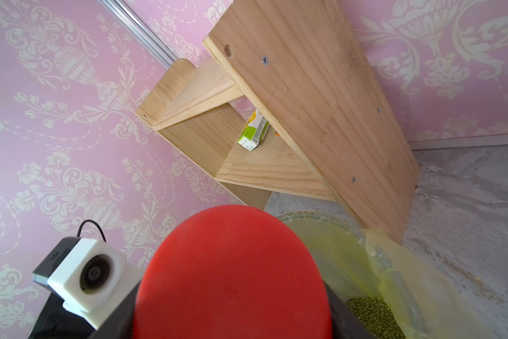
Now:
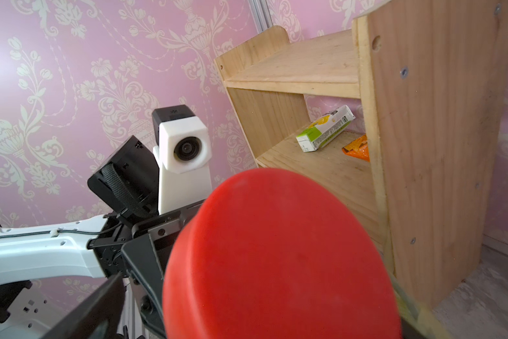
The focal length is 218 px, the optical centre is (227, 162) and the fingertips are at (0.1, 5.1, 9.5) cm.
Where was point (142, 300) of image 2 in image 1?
out of view
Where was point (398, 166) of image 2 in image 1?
[304, 129]
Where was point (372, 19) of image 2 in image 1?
[214, 36]
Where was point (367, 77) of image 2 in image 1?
[237, 77]
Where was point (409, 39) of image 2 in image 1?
[254, 35]
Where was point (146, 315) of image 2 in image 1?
out of view
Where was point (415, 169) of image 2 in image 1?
[319, 125]
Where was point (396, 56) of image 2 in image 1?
[250, 52]
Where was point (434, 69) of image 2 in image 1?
[288, 46]
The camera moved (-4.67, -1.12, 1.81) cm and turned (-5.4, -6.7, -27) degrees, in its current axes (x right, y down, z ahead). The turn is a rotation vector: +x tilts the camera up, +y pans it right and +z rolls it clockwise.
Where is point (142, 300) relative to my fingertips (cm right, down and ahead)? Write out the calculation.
Match in image 1: out of view, so can't triangulate
Estimated depth ≈ 15.9 cm
Right of the camera ≈ -6.2 cm
Down from the camera ≈ 9.4 cm
Offset = (right, down, depth) − fingertips = (-6.2, 9.4, 15.9) − (0.1, 5.1, 9.5) = (-6.3, 4.3, 6.4) cm
Would closing now pinch that exact spot? no
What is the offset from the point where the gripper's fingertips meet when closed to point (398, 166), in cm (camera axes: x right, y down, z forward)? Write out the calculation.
Match in image 1: (304, 129)
Lens distortion: small
Corrected for the turn = (304, 129) rotated by (5.4, 6.7, 27) degrees = (346, 154)
Parallax in x = 346 − 398 = -52 px
Pixels from centre = 346 − 227 = 119 px
Depth = (focal length × move right − pixels from centre × move ahead) / parallax = (218 × (-4.67) − 119 × 1.81) / (-52) = (-1018.06 − 215.39) / (-52) = -1233.45 / (-52) = 23.7 cm
Right of the camera = (x − centre x) × depth / focal length = (398 − 227) × 23.7 / 218 = 18.6 cm
Down from the camera = (y − centre y) × depth / focal length = (166 − 162) × 23.7 / 218 = 0.4 cm
Offset = (right, down, depth) − fingertips = (18.6, 0.4, 23.7) − (0.1, 5.1, 9.5) = (18.5, -4.7, 14.2) cm
Would closing now pinch that exact spot? no
